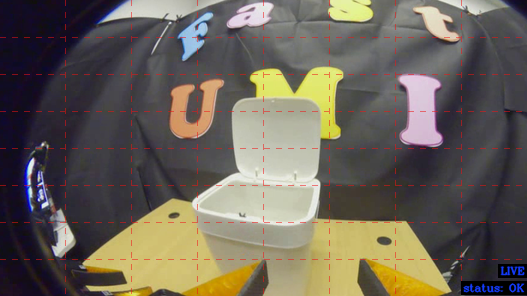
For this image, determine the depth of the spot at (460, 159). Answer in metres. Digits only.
0.410
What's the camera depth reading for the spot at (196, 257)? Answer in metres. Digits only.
0.459
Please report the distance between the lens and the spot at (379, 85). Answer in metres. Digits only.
0.549
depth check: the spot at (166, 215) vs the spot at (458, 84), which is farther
spot at (166, 215)
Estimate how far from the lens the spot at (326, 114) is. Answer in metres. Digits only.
0.629
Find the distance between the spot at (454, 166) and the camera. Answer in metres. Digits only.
0.429
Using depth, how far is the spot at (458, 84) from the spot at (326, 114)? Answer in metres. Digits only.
0.535
